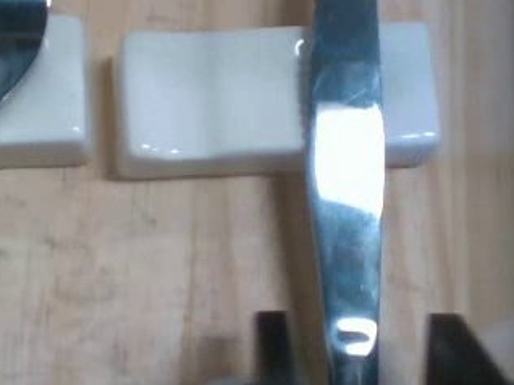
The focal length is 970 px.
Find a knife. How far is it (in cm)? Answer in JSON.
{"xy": [341, 78], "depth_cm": 23.0}
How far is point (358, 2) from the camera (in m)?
0.23
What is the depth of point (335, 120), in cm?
22.8
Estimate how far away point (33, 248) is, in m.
0.23
